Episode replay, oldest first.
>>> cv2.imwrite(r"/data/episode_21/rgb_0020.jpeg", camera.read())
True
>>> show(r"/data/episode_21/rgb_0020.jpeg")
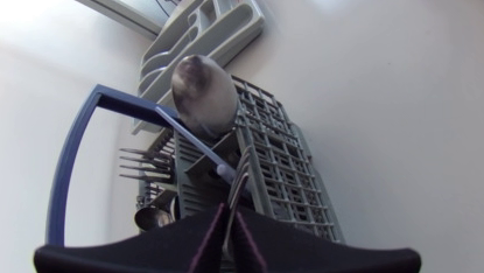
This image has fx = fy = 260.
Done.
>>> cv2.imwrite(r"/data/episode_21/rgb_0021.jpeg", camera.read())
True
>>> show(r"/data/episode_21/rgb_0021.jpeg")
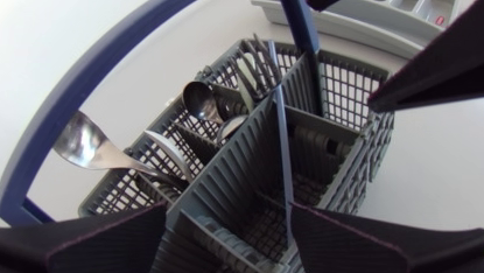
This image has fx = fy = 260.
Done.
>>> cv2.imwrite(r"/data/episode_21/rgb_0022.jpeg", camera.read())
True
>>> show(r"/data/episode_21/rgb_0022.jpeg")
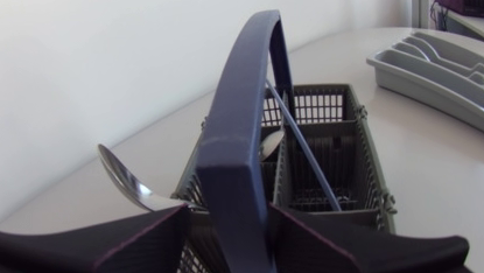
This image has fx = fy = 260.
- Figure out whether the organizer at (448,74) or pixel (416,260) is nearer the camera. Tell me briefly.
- Between pixel (416,260) and the organizer at (448,74), the one more in the foreground is pixel (416,260).
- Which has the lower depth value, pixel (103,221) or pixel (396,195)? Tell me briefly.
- Comparing pixel (103,221) and pixel (396,195), the smaller distance from the camera belongs to pixel (396,195).
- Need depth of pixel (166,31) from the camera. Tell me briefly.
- From the lens, pixel (166,31) is about 0.490 meters away.
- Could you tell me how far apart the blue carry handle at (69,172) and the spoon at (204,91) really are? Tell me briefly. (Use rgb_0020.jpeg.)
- Going straight from the blue carry handle at (69,172) to the spoon at (204,91) covers 0.096 meters.
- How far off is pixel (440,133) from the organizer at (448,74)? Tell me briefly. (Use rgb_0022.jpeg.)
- The vector from the organizer at (448,74) to pixel (440,133) has a length of 0.143 meters.
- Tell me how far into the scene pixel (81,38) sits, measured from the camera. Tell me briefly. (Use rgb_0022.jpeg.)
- From the lens, pixel (81,38) is about 0.391 meters away.
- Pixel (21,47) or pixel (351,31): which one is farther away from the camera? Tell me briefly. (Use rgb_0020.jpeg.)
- Of pixel (21,47) and pixel (351,31), the more remote from the camera is pixel (21,47).
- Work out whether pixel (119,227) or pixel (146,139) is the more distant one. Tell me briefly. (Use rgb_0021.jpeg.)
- Looking at pixel (119,227) and pixel (146,139), the one further back is pixel (146,139).
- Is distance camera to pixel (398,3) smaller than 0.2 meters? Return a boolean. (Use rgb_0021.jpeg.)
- False
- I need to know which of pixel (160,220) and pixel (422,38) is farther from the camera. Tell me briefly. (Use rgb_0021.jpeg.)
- Comparing how far pixel (160,220) and pixel (422,38) are from the camera, the farther is pixel (422,38).
